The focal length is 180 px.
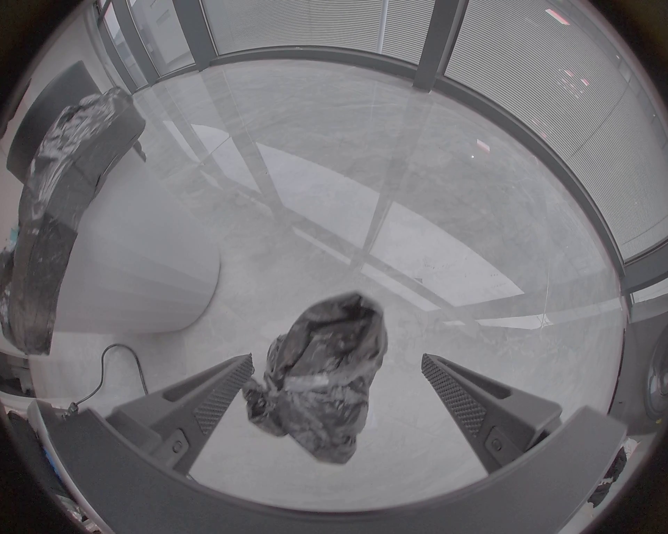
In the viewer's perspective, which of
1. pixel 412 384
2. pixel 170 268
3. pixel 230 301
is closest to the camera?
pixel 170 268

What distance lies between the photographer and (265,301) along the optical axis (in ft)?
0.79

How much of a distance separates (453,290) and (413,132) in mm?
367

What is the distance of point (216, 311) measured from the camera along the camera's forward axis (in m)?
0.24

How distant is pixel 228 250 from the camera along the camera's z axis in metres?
0.26

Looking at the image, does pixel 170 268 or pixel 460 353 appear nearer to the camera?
pixel 170 268

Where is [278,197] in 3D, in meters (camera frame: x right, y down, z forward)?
(-0.094, -0.122, 0.291)

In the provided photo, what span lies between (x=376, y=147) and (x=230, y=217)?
1.030 feet

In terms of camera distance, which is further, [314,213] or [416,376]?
[314,213]

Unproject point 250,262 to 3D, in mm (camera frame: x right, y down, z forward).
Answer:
(-125, -8, 258)

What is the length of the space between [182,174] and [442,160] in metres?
0.59

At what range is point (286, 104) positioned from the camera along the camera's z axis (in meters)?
0.39

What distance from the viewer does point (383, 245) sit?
0.852 ft

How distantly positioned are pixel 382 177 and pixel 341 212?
108 millimetres

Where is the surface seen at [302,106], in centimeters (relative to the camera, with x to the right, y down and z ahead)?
(-8.4, -43.6, 38.1)

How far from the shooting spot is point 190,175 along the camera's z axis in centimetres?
31.6

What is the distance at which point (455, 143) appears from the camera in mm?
334

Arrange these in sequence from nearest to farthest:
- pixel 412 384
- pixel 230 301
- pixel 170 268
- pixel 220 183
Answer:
pixel 170 268, pixel 412 384, pixel 230 301, pixel 220 183

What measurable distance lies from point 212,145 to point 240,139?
8.5 cm

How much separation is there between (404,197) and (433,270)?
0.431 feet

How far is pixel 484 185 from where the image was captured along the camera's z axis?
0.29 meters

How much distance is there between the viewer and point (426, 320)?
0.23 metres

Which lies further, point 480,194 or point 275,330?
point 480,194
